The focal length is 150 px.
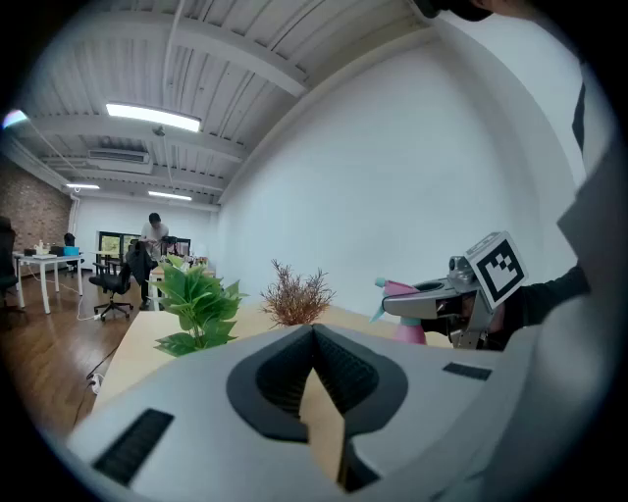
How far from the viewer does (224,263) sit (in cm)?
326.2

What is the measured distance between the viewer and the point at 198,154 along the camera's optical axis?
2.434 meters

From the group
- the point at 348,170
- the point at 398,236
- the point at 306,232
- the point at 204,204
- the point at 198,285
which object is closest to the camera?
the point at 198,285

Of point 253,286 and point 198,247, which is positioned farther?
point 198,247

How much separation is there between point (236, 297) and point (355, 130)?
1235 mm

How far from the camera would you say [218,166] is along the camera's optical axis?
303.7cm

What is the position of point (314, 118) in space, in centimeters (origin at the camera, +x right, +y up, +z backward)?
(0.2, 137.9, -123.2)

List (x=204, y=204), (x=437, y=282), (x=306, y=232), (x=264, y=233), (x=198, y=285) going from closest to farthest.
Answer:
(x=437, y=282), (x=198, y=285), (x=306, y=232), (x=264, y=233), (x=204, y=204)

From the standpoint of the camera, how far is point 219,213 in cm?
426.0

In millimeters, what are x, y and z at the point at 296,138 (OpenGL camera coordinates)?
(-196, 1261, -1426)

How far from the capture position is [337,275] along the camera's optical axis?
0.953 meters

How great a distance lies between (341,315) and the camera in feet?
2.521

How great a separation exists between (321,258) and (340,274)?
0.195 metres

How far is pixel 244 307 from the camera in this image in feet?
2.631

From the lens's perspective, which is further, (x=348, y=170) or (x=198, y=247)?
(x=198, y=247)

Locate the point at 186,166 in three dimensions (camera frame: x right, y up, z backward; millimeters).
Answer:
(-3232, 2154, -2760)

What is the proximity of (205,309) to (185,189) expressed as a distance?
5810mm

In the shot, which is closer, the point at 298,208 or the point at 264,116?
the point at 298,208

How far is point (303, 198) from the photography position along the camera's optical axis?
4.130 feet

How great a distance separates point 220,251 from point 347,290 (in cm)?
395.4

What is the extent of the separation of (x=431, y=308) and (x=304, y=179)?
4.427 feet

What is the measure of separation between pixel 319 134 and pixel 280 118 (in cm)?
134.2

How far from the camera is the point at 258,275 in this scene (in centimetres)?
182.1
